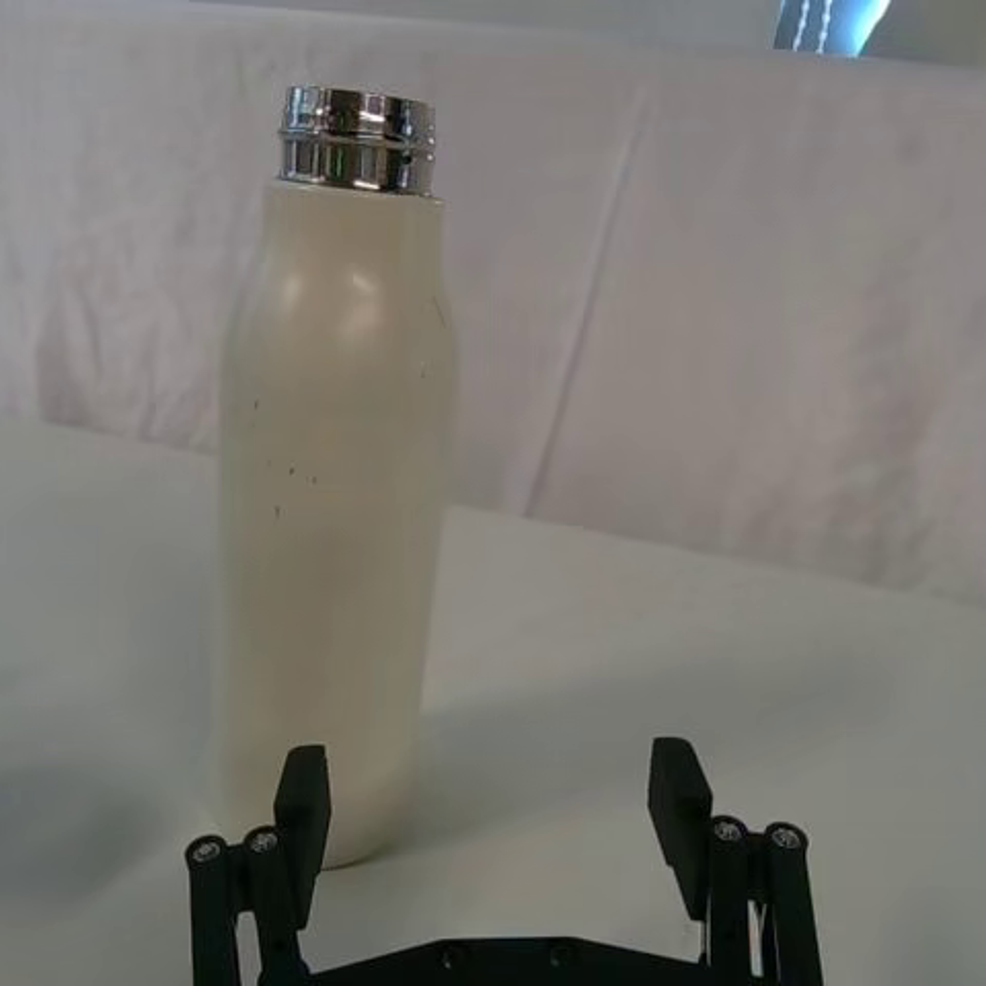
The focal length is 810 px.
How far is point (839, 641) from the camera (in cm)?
43.6
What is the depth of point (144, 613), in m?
0.390
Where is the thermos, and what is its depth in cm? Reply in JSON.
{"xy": [333, 496], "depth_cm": 20.7}
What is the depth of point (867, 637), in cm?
44.5
